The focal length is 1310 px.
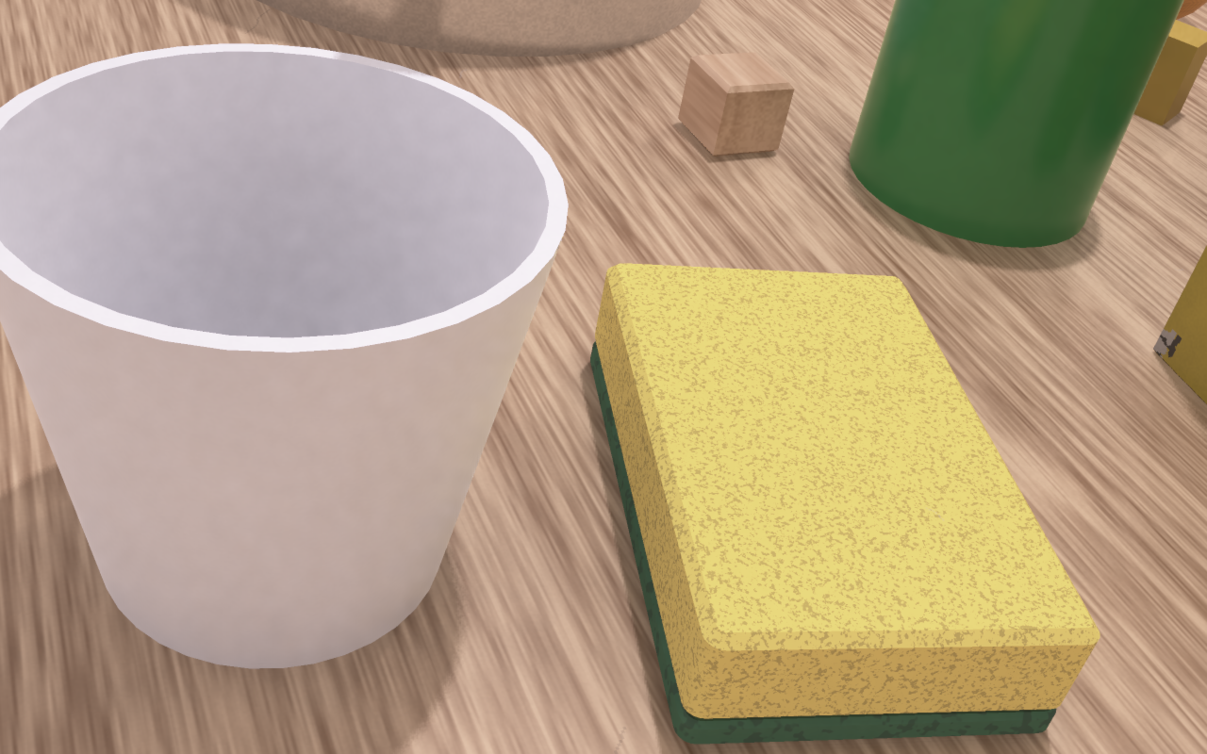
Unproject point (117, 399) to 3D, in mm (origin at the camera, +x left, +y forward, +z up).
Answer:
(64, 174, -3)

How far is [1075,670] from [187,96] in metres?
0.182

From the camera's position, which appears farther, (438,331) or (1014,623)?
(1014,623)

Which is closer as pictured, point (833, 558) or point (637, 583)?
point (833, 558)

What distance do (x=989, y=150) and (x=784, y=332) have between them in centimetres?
11.9

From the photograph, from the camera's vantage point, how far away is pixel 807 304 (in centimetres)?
28.6

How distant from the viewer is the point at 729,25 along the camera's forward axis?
473mm

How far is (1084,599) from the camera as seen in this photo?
0.267 meters

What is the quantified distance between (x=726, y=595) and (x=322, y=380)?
0.080 metres

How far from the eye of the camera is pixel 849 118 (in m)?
0.428

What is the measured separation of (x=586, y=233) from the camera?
347 millimetres

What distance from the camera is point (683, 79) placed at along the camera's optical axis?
431 millimetres

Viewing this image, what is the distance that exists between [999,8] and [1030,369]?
9.4 centimetres

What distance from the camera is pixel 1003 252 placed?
374mm

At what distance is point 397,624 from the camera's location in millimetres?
233

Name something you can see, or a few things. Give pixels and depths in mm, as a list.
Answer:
- sponge (823, 515): 233 mm
- block (735, 103): 381 mm

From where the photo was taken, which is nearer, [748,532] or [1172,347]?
[748,532]

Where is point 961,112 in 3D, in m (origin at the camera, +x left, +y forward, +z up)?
(-0.097, 0.358, 0.072)
